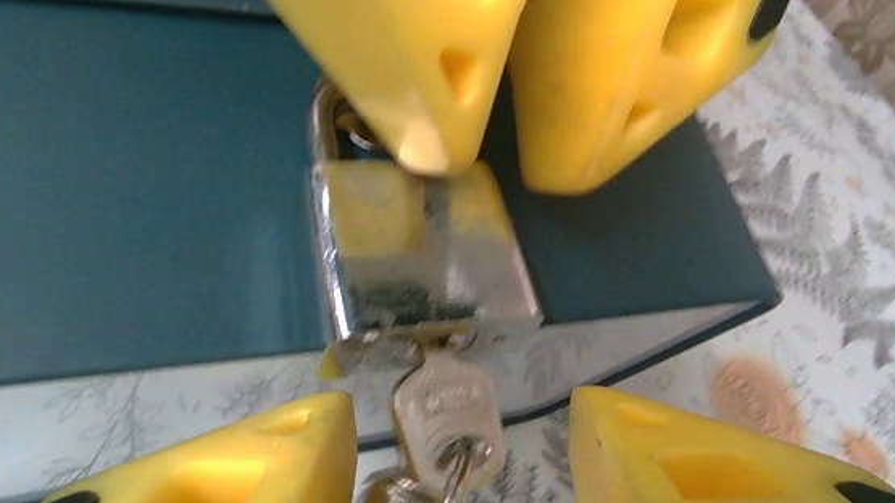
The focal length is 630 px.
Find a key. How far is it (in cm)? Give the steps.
Position in the image: (445, 405)
Opposite edges: (432, 349), (462, 489)
Apparent size = √((462 − 432)² + (489 − 349)²) = 143 px
Real size ≈ 1.9 cm
Distance = focal length × real size ÷ apparent size = 630 × 1.9 ÷ 143 = 8.4 cm
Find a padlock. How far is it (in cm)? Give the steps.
Position in the image: (421, 260)
Opposite edges: (315, 230), (503, 205)
Apparent size = √((503 − 315)² + (230 − 205)²) = 190 px
Real size ≈ 2.8 cm
Distance = focal length × real size ÷ apparent size = 630 × 2.8 ÷ 190 = 9.3 cm
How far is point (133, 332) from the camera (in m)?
0.08
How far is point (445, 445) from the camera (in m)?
0.09
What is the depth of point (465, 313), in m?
0.09
